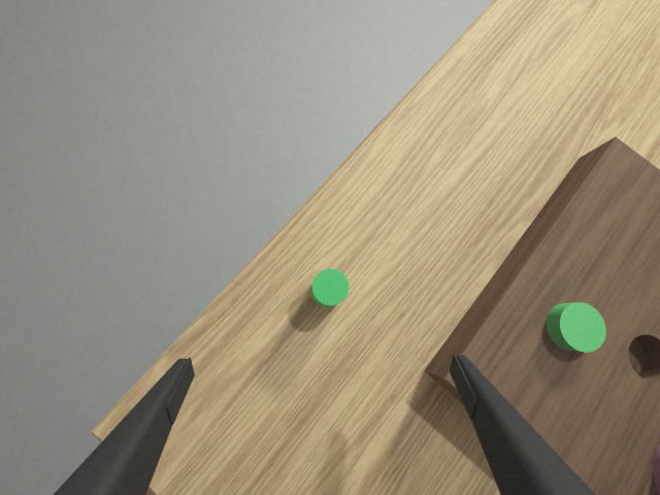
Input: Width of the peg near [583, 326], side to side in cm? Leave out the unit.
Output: 2.4
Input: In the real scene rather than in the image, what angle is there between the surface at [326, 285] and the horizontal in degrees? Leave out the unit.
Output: 0
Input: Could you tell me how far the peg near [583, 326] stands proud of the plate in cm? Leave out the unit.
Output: 0.9
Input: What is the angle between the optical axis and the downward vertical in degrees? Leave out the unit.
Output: 13
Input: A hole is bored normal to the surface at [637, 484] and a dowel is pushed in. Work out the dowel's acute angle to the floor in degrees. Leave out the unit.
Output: 90
